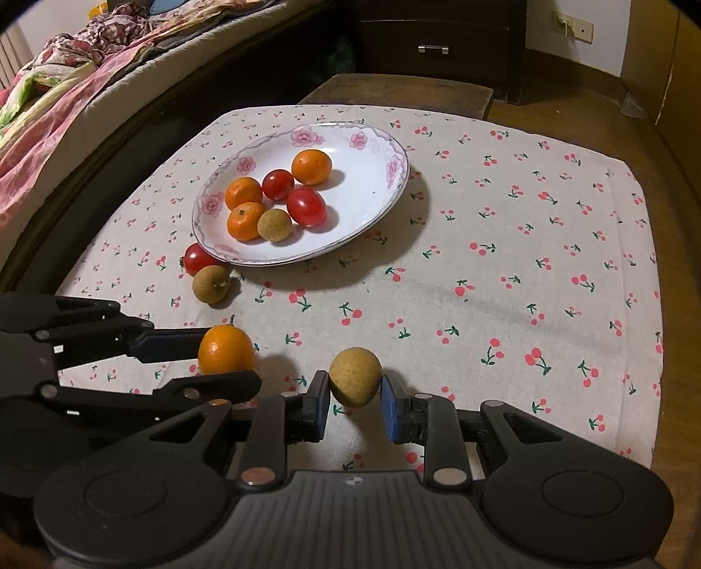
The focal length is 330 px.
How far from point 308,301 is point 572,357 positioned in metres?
0.181

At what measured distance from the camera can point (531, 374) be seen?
17.2cm

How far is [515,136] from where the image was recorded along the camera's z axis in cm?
27.9

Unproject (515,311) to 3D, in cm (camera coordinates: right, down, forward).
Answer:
(10.5, 0.5, 19.4)

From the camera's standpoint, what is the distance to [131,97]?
0.327 m

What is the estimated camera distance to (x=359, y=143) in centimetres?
28.5

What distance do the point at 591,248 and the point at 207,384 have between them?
0.275m

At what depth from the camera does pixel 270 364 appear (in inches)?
8.17

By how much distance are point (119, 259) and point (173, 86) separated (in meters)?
0.335

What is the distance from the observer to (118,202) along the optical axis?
1.206ft

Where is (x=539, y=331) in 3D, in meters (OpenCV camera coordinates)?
(0.119, 0.018, 0.184)

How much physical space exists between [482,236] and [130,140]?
19.14 inches

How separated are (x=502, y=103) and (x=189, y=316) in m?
1.059

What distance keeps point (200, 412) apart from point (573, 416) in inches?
7.52

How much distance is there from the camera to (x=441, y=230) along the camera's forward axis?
24.0 centimetres

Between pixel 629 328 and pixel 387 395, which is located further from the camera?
pixel 629 328

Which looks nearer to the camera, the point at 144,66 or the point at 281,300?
the point at 281,300

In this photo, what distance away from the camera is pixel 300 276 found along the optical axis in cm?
23.5

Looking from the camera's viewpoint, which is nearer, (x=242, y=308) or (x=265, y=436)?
(x=265, y=436)

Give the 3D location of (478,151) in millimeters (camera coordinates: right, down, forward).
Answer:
(124, -151, 282)

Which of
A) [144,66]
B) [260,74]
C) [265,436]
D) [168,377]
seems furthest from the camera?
[260,74]

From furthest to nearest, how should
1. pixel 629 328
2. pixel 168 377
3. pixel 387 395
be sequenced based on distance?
pixel 168 377 > pixel 629 328 > pixel 387 395

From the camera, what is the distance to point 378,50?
2.664 ft
